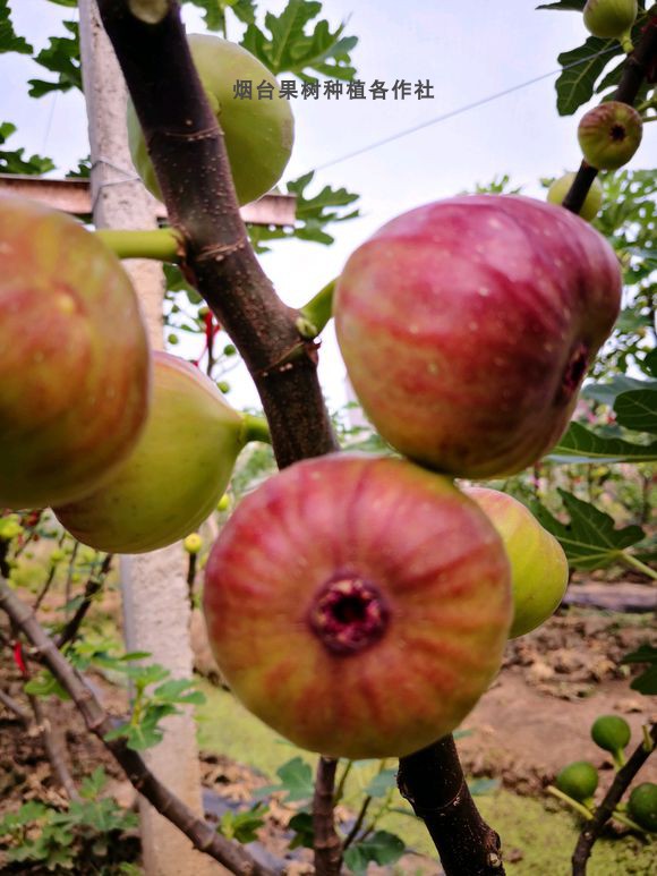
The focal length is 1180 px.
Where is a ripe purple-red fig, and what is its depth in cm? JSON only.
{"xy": [358, 605], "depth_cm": 20.6}
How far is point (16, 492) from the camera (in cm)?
21.2
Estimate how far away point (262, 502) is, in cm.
21.3
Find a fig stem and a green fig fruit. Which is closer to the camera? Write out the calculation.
Fig stem: at (144, 244), depth: about 22.3 cm
Green fig fruit: at (164, 467), depth: about 25.5 cm
Compare the depths: 22.3 < 25.5
Closer: fig stem
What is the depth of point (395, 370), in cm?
21.5
